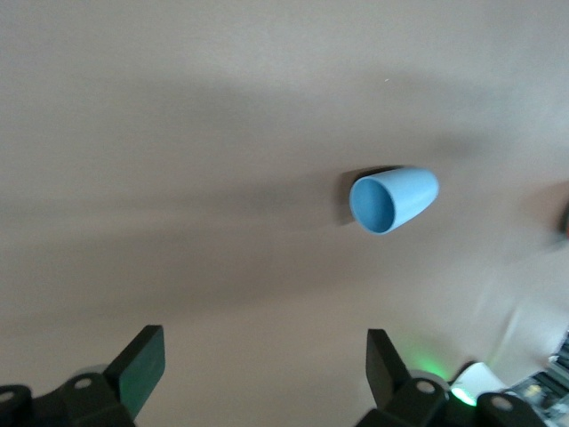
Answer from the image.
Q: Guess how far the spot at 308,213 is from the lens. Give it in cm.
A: 44.9 cm
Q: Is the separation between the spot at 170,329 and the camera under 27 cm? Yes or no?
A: no
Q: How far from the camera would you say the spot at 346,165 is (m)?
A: 0.451 m
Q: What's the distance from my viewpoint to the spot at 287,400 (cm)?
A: 57.7 cm
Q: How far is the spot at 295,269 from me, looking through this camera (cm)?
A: 47.5 cm
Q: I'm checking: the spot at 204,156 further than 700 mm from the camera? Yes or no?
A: no
